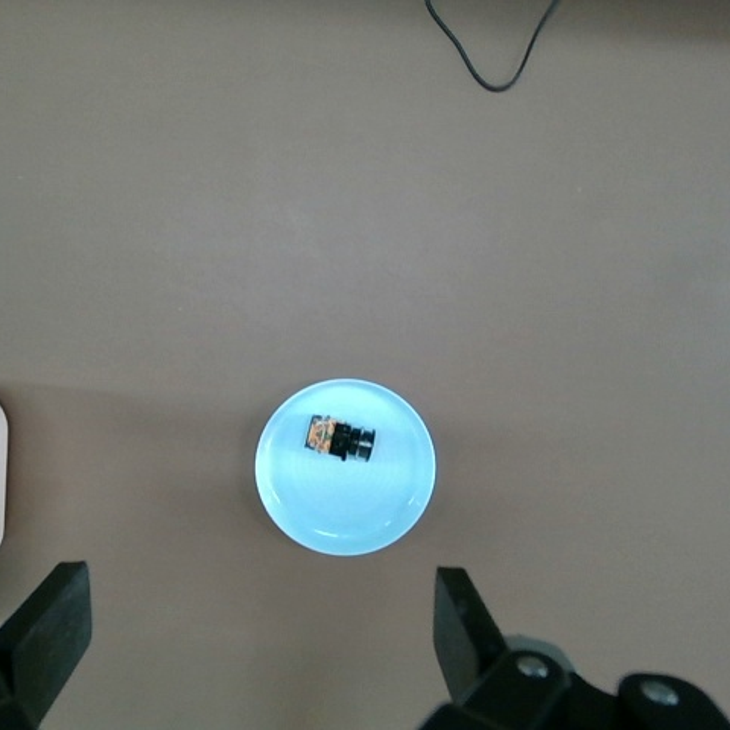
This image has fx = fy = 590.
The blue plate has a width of 18.5 cm.
